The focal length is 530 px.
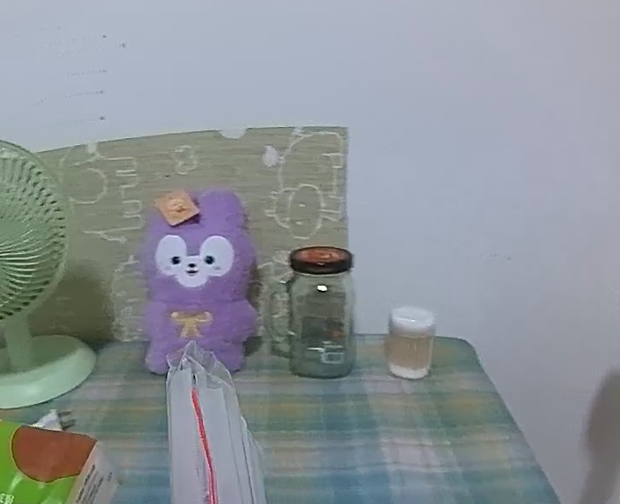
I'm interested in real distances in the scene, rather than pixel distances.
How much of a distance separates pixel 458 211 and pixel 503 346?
0.212 metres

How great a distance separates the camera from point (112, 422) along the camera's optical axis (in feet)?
1.657

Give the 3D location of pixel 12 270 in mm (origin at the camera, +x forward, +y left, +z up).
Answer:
(476, 299, -5)

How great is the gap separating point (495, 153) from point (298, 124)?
25.6 cm

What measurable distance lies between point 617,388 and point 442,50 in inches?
23.30

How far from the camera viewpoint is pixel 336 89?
637 millimetres

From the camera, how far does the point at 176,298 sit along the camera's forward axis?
591 mm

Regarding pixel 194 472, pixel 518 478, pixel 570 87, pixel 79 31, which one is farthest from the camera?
pixel 570 87

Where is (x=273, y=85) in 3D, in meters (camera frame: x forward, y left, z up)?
(0.632, 0.038, 0.209)

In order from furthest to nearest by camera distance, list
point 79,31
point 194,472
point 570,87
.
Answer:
point 570,87
point 79,31
point 194,472

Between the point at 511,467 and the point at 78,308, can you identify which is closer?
the point at 511,467

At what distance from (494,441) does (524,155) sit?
38.3 centimetres

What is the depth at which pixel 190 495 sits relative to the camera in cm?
10.2

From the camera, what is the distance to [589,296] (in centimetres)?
72.0

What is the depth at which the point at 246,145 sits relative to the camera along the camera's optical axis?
650 millimetres

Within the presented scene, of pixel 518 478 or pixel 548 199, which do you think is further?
pixel 548 199

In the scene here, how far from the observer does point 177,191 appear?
0.656 metres

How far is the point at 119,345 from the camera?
2.254 ft

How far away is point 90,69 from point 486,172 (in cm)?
51.7

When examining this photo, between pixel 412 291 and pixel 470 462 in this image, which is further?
pixel 412 291

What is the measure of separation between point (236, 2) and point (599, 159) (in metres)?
0.519

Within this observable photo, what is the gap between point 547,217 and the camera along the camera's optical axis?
2.261 ft

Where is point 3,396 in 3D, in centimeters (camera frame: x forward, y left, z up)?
(53.5, 36.6, -15.9)
